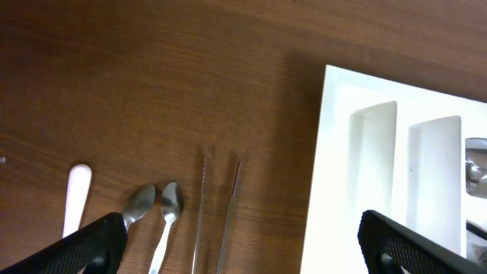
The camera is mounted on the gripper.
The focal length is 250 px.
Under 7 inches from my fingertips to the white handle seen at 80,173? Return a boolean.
False
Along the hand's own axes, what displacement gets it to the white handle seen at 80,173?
Left 7.1 inches; down 3.3 inches; forward 6.1 inches
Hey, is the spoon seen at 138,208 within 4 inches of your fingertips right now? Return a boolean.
False
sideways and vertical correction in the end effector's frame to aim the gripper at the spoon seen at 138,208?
Left 4.5 inches; down 4.4 inches
